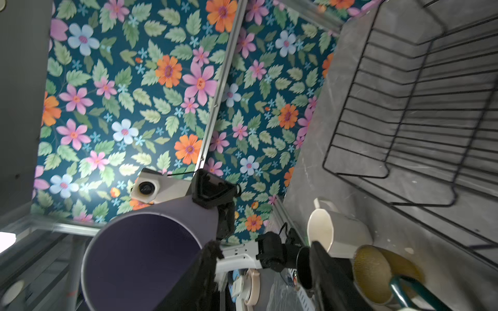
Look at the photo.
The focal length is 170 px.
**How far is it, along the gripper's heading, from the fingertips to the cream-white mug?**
6.3 inches

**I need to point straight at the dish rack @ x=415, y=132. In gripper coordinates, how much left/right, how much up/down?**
11.8 inches to the right and 1.3 inches down

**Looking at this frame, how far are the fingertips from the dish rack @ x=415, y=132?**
15.3 inches

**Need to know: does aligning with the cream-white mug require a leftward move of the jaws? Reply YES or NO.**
NO

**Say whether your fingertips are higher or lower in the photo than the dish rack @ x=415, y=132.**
lower

